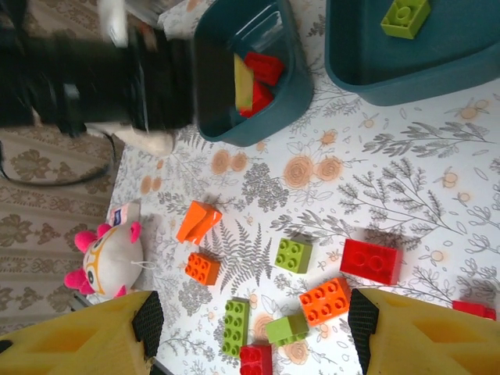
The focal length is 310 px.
Operator: Can you estimate how wide the green brick at (294,254) actually is?
[A] 0.9 inches
[B] 1.4 inches
[C] 0.6 inches
Robot: [B]
Operator: How wide should I open the fingers to get around the smooth curved orange lego at (201,216)?
[A] 1.5 inches
[B] 1.1 inches
[C] 0.7 inches
Robot: [A]
Operator: Which has the larger depth value, the green brick at (294,254) or the smooth curved orange lego at (201,216)?
[A] the smooth curved orange lego
[B] the green brick
Robot: [A]
Operator: So how far away from us is the bumpy orange lego at (326,301) in this picture?
[A] 3.6 inches
[B] 7.9 inches
[C] 5.3 inches
[D] 11.6 inches
Robot: [D]
